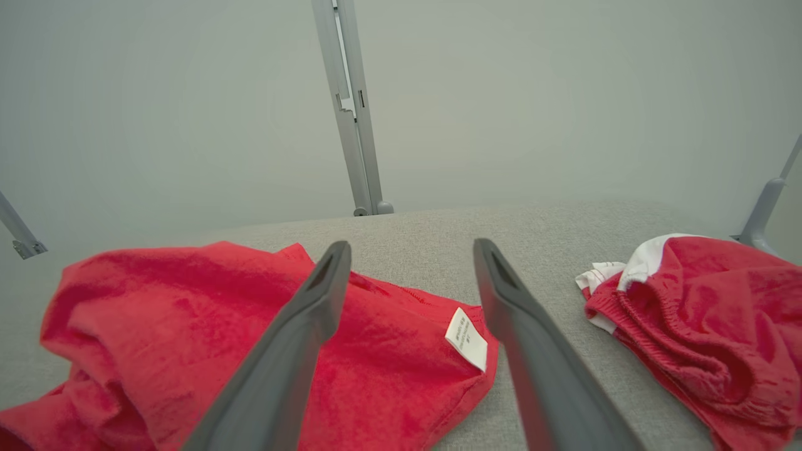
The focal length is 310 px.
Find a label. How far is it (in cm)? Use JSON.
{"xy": [463, 337], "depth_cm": 18.8}
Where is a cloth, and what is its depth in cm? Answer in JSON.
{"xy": [697, 304], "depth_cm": 20.4}
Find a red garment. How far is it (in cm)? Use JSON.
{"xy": [160, 314], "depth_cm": 18.2}
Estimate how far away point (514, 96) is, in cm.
62.9
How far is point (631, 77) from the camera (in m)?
0.599
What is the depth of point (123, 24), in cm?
57.5
